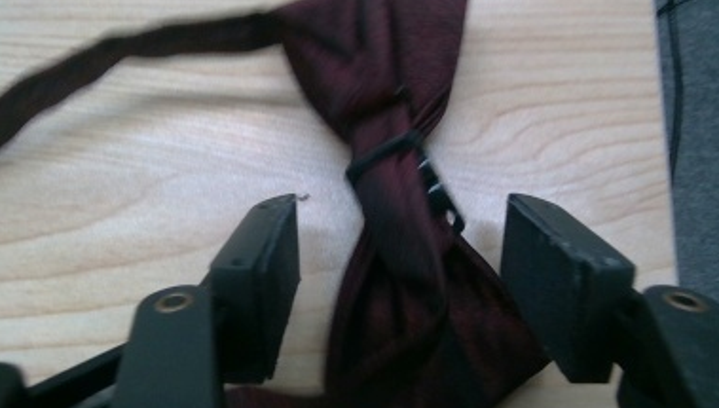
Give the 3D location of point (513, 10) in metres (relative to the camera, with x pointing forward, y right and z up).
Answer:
(0.130, 0.049, 0.062)

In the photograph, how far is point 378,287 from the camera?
0.310 feet

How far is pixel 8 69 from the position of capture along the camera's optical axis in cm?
13.6

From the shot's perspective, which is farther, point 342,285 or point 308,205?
point 308,205

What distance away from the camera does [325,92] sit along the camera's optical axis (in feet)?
0.34

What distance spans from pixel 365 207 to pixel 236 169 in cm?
4.9

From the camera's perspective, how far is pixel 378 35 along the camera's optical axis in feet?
0.33

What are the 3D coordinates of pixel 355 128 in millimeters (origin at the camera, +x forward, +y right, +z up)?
(100, -1, 18)

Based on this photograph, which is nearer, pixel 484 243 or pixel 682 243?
pixel 484 243

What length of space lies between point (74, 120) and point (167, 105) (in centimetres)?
3.0

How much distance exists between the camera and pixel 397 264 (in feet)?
0.30

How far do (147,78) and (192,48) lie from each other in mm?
17

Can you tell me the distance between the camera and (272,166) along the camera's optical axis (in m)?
0.12

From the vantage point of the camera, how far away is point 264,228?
8.2cm

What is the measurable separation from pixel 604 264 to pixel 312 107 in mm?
90

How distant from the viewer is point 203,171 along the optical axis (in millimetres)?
125

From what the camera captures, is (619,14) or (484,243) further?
(619,14)
